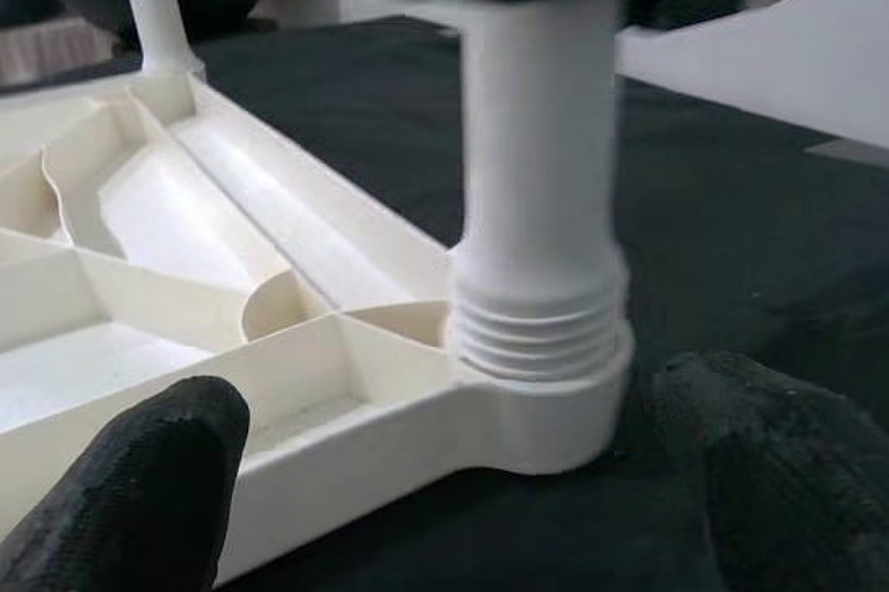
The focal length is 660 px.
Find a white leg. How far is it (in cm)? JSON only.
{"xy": [538, 321], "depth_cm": 17.6}
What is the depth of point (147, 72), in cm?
52.9
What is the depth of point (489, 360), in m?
0.19
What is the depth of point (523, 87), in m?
0.15
